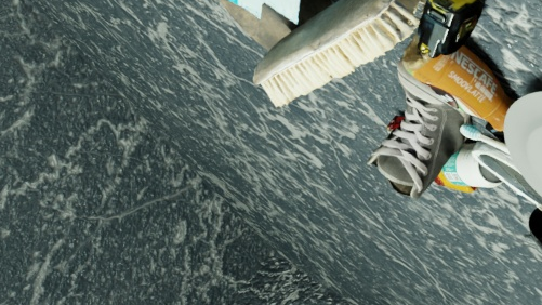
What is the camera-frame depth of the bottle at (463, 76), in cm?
105.7
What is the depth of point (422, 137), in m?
1.123
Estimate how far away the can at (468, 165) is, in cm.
125.1
